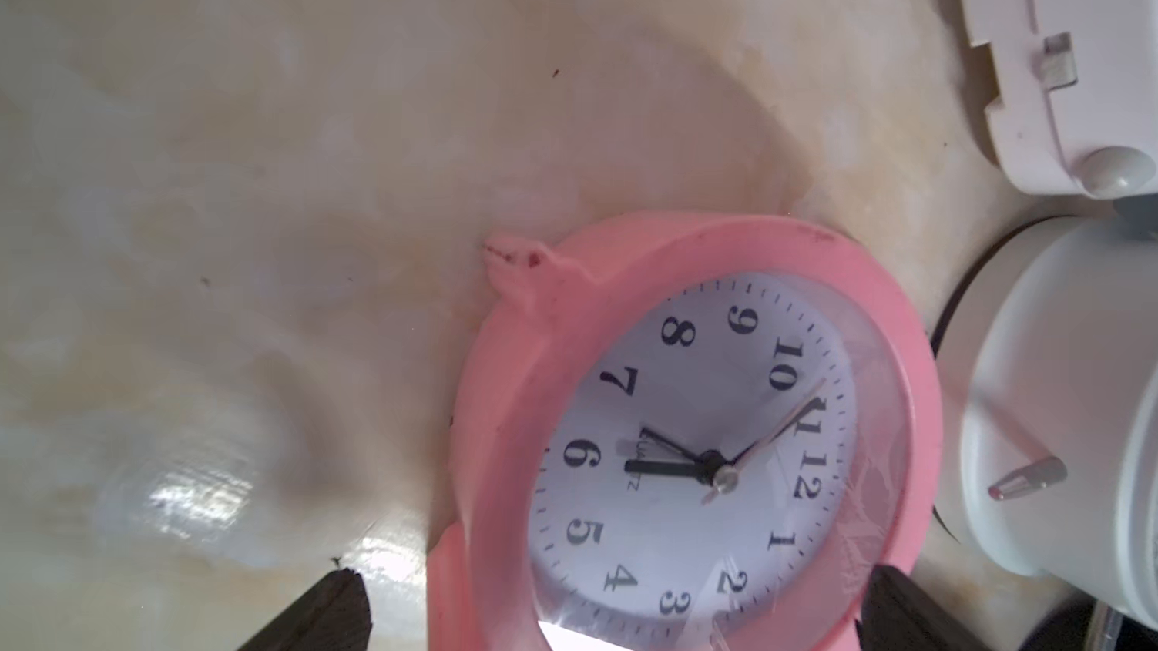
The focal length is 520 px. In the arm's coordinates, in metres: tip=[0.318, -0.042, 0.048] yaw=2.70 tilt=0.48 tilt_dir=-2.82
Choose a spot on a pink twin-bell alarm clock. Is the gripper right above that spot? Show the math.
Pink twin-bell alarm clock: pixel (693, 474)
Where the gripper would land: (555, 507)
Error right in the image ≈ 0.020 m
Error up in the image ≈ 0.018 m
Image right, in the arm's axes = (cos(yaw), sin(yaw)) = (cos(2.70), sin(2.70)) = (-0.904, 0.427)
Image up, in the arm's axes = (-sin(yaw), cos(yaw)) = (-0.427, -0.904)
Move = error right * image right + error up * image up = 0.020 * (-0.904, 0.427) + 0.018 * (-0.427, -0.904) = (-0.026, -0.008) m
New position = tip + move = (0.318, -0.042) + (-0.026, -0.008) = (0.292, -0.050) m
Length of the move = sqrt((-0.026)^2 + (-0.008)^2) = 0.027 m
Lined up (within 0.02 m)? 0.027 >= 0.02, so no
